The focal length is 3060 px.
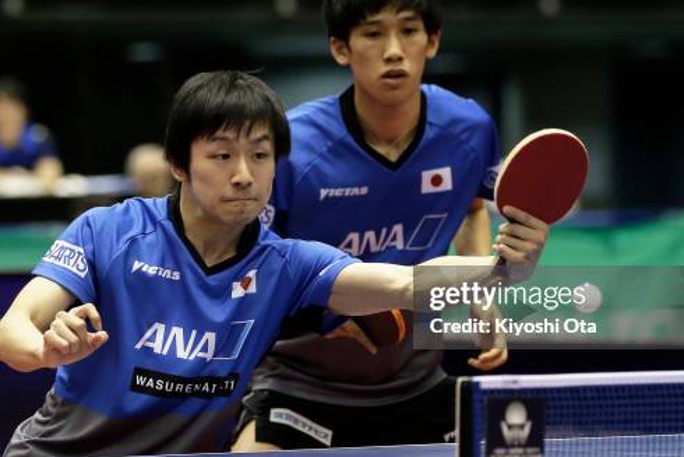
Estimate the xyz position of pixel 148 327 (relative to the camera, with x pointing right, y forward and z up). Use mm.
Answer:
(-467, 7395, -239)

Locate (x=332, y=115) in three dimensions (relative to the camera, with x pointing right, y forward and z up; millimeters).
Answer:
(-28, 9397, 347)

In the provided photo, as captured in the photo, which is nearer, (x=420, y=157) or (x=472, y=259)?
(x=472, y=259)

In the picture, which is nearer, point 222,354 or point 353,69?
point 222,354

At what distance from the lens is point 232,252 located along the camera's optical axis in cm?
766

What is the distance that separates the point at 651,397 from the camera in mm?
6144

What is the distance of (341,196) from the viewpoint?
9.21 meters

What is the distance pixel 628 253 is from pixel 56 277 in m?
9.10

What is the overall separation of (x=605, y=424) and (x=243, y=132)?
1.48 meters

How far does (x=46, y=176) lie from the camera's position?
86.3 feet

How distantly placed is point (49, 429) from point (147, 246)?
0.51 meters

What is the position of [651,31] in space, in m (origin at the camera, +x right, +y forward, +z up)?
(3.74, 37.06, 2.38)

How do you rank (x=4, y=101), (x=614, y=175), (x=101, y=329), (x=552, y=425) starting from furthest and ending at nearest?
(x=614, y=175), (x=4, y=101), (x=101, y=329), (x=552, y=425)

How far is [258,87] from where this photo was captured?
24.5 ft

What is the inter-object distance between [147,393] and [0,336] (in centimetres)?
61

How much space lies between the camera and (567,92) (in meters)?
39.8

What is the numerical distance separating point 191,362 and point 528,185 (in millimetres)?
945

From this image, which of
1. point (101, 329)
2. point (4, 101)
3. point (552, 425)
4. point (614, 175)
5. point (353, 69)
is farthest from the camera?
point (614, 175)

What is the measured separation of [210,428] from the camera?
7.46m

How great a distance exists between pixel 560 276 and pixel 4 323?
1300 millimetres

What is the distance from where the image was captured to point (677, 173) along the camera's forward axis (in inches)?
1846

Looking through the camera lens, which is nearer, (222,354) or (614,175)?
(222,354)

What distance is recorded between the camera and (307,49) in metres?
40.7
